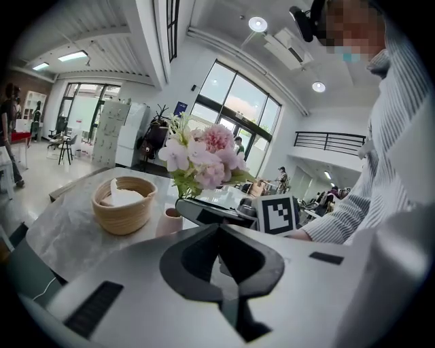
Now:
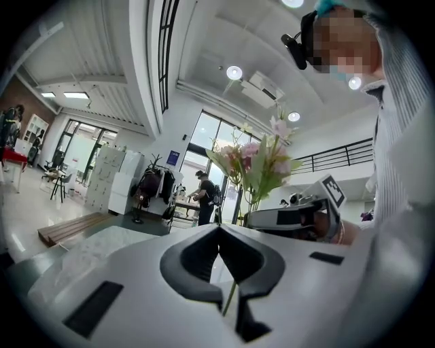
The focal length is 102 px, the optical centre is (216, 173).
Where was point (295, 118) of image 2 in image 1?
[319, 89]
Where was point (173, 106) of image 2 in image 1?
[183, 54]
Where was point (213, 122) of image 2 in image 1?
[227, 74]
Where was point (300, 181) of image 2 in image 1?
[310, 155]
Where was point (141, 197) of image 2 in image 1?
[147, 149]
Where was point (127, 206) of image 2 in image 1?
[134, 159]
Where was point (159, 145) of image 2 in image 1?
[165, 95]
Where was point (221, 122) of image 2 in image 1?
[236, 75]
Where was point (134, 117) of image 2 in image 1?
[138, 67]
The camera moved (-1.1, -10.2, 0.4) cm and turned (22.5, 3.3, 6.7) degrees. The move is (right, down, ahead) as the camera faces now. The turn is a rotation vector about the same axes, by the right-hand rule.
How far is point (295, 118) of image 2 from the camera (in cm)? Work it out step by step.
Match in image 1: (319, 89)
Lens distortion: too large to triangulate
Estimated depth ≈ 355.6 cm
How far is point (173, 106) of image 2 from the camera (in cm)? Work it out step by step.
Match in image 1: (183, 54)
Lens distortion: too large to triangulate
Estimated depth ≈ 338.6 cm
